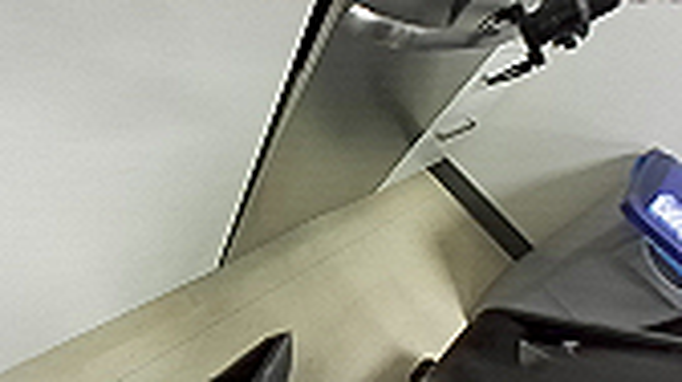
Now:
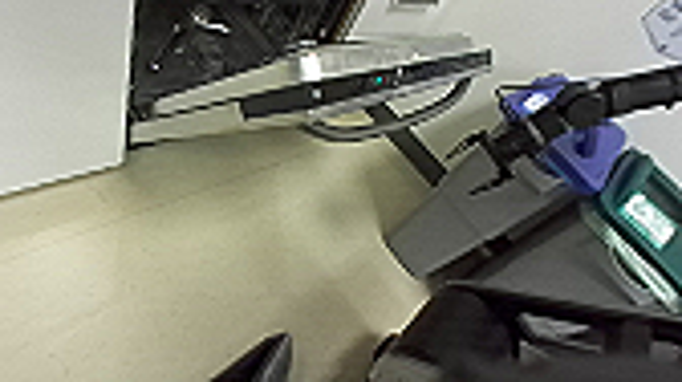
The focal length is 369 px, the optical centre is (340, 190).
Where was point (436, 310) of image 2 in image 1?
[485, 329]
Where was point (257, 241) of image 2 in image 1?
[293, 261]
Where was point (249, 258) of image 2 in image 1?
[285, 277]
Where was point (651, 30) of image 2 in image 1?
out of view
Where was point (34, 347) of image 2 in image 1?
[85, 360]
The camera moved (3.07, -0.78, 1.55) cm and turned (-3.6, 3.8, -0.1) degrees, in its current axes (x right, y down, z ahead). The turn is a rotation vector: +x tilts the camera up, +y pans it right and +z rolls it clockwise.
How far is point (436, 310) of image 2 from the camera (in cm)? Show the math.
In image 1: (485, 329)
Lens distortion: small
With the camera's turn undone = (485, 329) rotated by (3.6, -3.8, 0.1) degrees = (455, 300)
Parallax in x = 455 - 436 = 19 px
Pixels from centre = 455 - 340 = 115 px
Depth = (focal length * move right - pixels from centre * move ahead) / parallax = (369 * 3.07 - 115 * 1.55) / 19 = (1132.83 - 178.25) / 19 = 954.58 / 19 = 50.2 cm
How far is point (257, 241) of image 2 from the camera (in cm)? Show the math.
In image 1: (293, 261)
Lens distortion: small
With the camera's turn undone = (293, 261) rotated by (3.6, -3.8, 0.1) degrees = (268, 238)
Parallax in x = 268 - 257 = 11 px
Pixels from centre = 268 - 340 = -72 px
Depth = (focal length * move right - pixels from centre * move ahead) / parallax = (369 * 3.07 - (-72) * 1.55) / 11 = (1132.83 - (-111.6)) / 11 = 1244.43 / 11 = 113.1 cm
